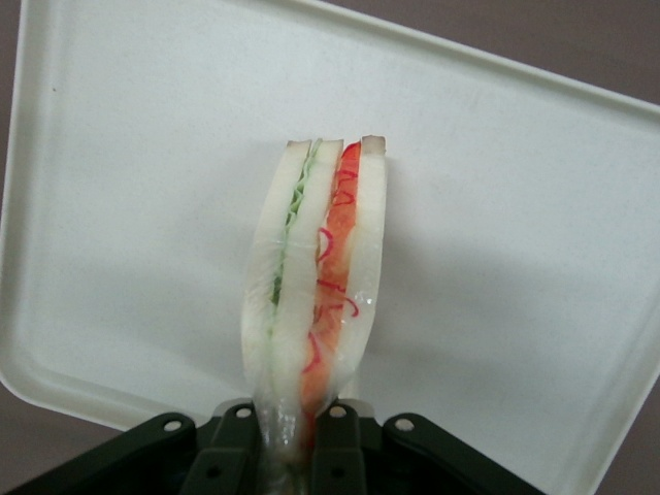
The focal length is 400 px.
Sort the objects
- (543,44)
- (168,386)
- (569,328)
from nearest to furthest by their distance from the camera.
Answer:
1. (543,44)
2. (569,328)
3. (168,386)

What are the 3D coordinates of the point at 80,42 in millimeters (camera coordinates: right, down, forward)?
(-134, -112, 212)

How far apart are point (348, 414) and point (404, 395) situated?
0.143 metres

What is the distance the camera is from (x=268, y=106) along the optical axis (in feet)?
0.702

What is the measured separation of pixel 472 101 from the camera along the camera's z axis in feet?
0.682

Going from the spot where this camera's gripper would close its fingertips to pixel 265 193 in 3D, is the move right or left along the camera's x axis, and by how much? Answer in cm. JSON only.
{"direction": "left", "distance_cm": 2.6}

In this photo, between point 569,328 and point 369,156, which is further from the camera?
point 569,328

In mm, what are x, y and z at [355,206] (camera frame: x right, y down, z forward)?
(9, -18, 160)

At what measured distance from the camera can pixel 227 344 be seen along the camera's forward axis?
0.246 m

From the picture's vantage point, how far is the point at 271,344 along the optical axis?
131 mm

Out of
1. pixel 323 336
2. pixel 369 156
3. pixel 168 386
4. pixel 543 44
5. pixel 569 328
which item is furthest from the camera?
pixel 168 386

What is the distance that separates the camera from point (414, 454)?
99 mm

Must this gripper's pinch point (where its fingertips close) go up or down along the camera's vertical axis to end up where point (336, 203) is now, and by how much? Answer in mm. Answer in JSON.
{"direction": "up", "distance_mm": 72}

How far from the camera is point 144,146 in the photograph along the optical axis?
22.2 cm

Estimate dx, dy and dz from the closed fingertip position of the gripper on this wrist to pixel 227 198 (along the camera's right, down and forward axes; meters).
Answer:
(-0.047, -0.083, 0.063)

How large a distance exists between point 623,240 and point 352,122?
0.163 metres

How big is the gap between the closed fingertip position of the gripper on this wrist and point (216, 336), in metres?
0.101

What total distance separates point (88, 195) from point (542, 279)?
0.266 meters

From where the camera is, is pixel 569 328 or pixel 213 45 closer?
pixel 213 45

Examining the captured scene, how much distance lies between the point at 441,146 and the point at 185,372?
20.5 cm

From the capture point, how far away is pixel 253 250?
151mm

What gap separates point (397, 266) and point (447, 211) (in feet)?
0.135

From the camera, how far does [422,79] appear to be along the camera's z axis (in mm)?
207

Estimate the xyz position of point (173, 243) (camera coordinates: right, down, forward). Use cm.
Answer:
(-9.3, -0.5, 23.4)

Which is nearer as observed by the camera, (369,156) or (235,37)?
(369,156)

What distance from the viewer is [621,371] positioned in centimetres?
23.6

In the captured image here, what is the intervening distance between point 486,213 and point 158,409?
0.776 ft
